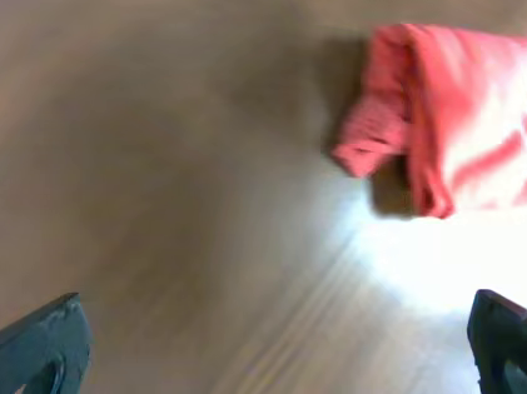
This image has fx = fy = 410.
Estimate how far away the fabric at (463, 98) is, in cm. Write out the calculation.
Physical size ~ 16.6 cm
Opposite edges: (449, 214), (472, 31)
Size in pixels = sqrt((472 - 449)**2 + (214 - 31)**2) = 184 px
Depth = focal length * physical size / size in pixels = 410 * 16.6 / 184 = 37.0 cm
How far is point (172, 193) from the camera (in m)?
0.312
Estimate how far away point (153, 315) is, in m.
0.292
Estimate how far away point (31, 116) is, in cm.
28.7
